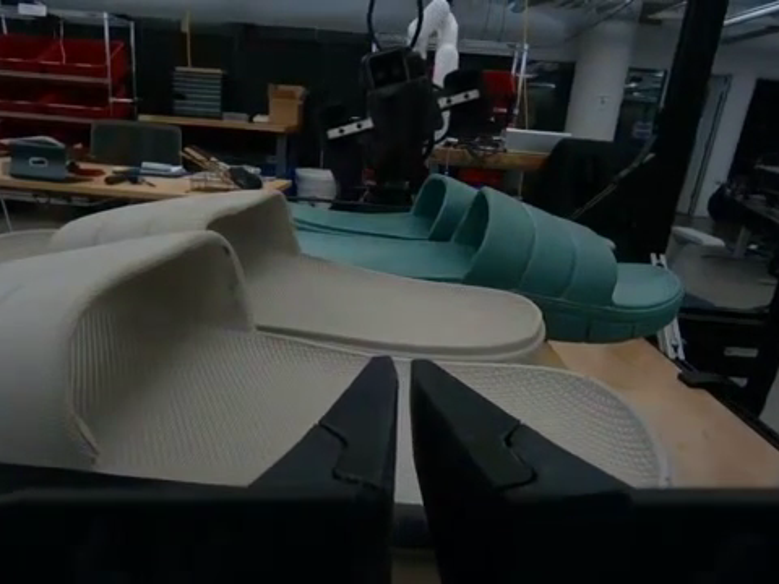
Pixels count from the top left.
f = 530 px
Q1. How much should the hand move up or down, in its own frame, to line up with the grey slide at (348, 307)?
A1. Down 3 cm.

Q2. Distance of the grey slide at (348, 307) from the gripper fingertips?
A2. 13 cm.

